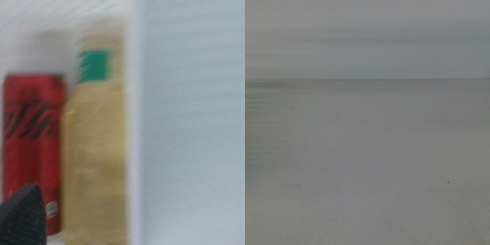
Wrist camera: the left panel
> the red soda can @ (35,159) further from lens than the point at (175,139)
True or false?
False
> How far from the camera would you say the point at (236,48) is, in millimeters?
352 millimeters
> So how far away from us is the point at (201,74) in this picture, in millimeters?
356 millimeters
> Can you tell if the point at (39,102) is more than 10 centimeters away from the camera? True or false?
True
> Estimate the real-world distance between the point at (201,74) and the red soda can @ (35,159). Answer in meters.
0.179 meters
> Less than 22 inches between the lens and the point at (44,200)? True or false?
True
